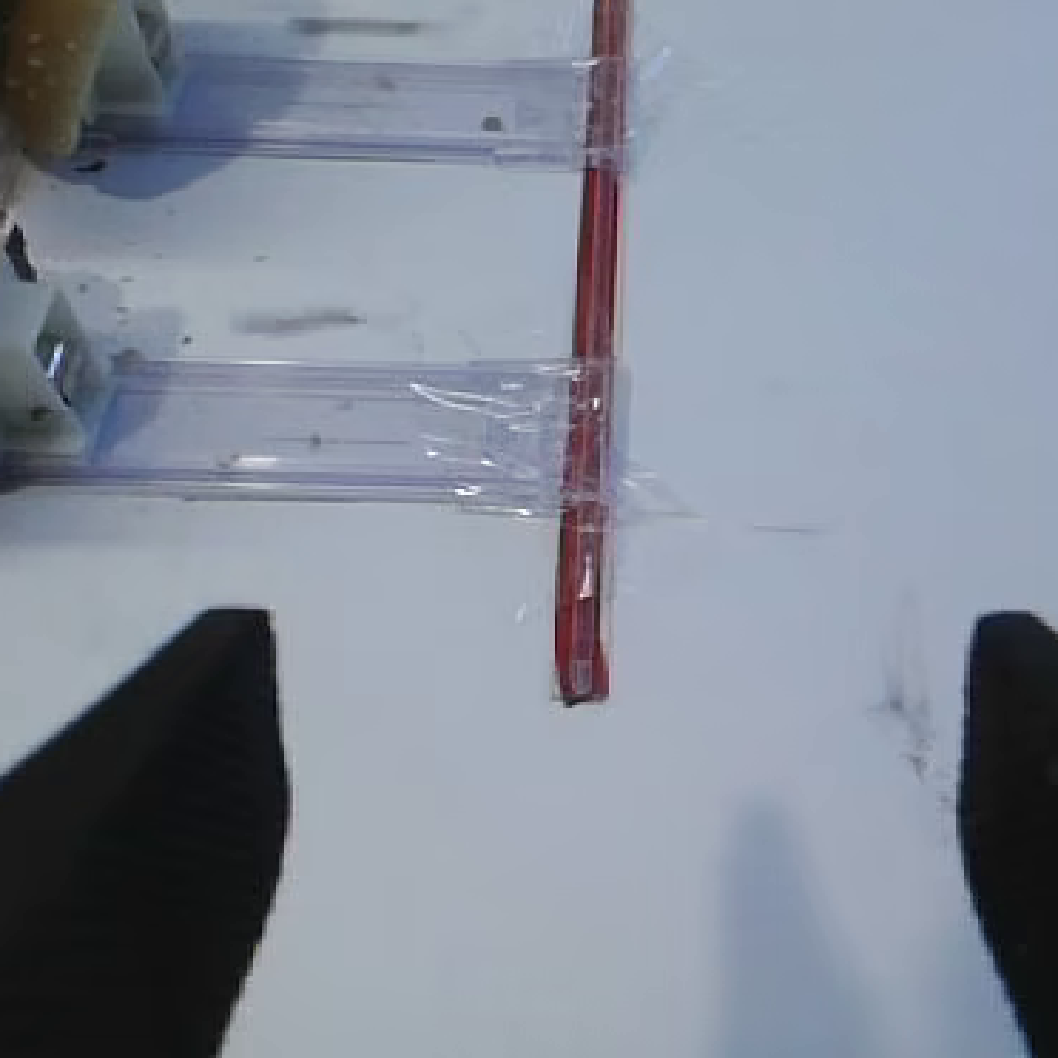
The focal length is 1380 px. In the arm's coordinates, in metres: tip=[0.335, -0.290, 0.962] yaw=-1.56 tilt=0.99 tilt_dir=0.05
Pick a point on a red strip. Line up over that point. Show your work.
Red strip: pixel (581, 672)
Spot straight below the gripper: (668, 1039)
Gap right in the picture ≈ -0.017 m
Gap up in the picture ≈ 0.071 m
Picture right, in the arm's axes = (cos(yaw), sin(yaw)) = (cos(-1.56), sin(-1.56)) = (0.011, -1.000)
Picture up, in the arm's axes = (-sin(yaw), cos(yaw)) = (1.000, 0.011)
Move = gap right × picture right + gap up × picture up = -0.017 × (0.011, -1.000) + 0.071 × (1.000, 0.011) = (0.071, 0.018) m
Goal = tip + move = (0.335, -0.290) + (0.071, 0.018) = (0.406, -0.272) m
Distance to move = √(0.071² + 0.018²) = 0.073 m
Lined up already (within 0.02 m)? 0.073 ≥ 0.02, so no
